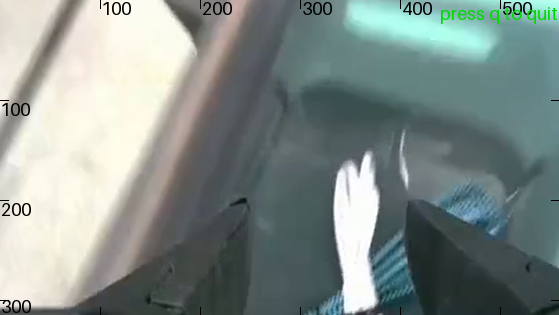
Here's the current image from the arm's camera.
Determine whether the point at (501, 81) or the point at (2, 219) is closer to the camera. The point at (501, 81)
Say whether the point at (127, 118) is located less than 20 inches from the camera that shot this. Nope
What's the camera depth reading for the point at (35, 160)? 50.0 inches
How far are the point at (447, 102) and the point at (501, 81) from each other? 1.1 inches
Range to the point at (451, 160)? 8.1 inches
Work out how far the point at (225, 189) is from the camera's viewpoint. 9.0 inches
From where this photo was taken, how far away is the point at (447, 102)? 8.4 inches
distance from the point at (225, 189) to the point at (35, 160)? 48.5 inches
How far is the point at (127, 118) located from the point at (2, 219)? 17.5 inches
